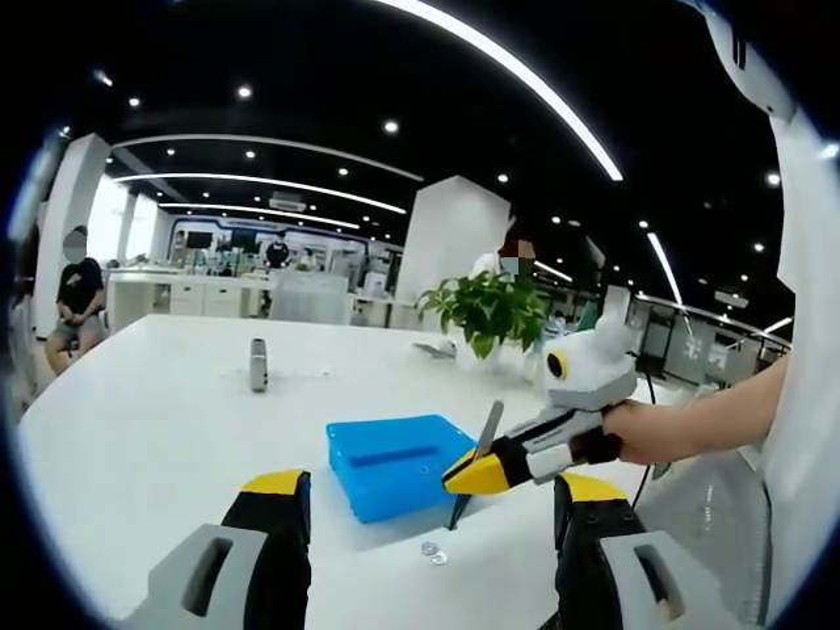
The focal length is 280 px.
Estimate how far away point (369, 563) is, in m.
0.177
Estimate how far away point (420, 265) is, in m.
3.355
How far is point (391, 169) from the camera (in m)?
3.312
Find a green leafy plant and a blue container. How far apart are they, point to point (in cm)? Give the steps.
Green leafy plant: pixel (500, 307), depth ≈ 74.6 cm
Blue container: pixel (389, 465), depth ≈ 31.8 cm
Offset across the image ≈ 34.2 cm
Depth offset = 74.6 - 31.8 = 42.8 cm
Total distance = √(offset across the image² + depth offset²) = √(34.2² + 42.8²) = 54.8 cm
